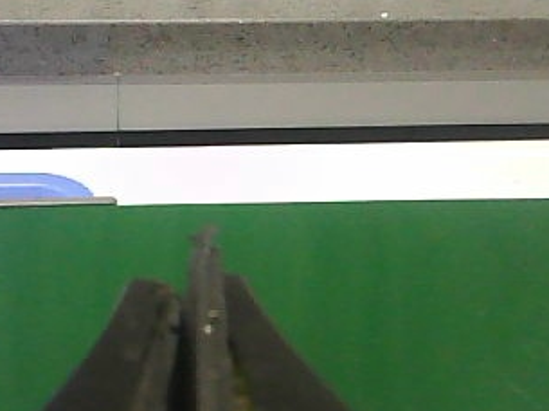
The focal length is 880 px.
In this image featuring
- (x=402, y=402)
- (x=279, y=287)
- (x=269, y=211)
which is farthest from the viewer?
(x=269, y=211)

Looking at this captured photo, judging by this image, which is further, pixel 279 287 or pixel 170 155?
pixel 170 155

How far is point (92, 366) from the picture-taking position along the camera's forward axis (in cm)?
9.2

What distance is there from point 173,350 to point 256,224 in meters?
0.323

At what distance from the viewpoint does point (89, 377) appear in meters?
0.090

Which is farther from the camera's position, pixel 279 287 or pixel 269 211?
pixel 269 211

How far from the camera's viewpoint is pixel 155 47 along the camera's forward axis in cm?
56.4

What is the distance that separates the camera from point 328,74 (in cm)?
59.2

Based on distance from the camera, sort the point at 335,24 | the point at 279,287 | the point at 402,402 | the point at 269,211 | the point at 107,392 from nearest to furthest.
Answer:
the point at 107,392 < the point at 402,402 < the point at 279,287 < the point at 269,211 < the point at 335,24

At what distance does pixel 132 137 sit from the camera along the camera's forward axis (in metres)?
0.606

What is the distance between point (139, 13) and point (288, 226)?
8.46 inches

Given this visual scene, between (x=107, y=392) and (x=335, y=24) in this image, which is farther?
(x=335, y=24)

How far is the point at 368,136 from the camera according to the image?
0.626 meters

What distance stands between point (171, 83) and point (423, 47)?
0.549ft

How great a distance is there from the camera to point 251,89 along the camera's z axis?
592mm

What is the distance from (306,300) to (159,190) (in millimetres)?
207

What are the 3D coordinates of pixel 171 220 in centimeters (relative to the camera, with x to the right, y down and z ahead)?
(-4.9, 0.7, 42.3)

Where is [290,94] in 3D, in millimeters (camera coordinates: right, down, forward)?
(11, -75, 598)

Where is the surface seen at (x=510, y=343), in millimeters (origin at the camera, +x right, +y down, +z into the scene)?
(93, 54, 370)

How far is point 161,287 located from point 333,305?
0.893 ft

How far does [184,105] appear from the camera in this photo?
59.5 cm

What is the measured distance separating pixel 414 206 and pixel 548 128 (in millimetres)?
241

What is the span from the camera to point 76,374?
9.1cm
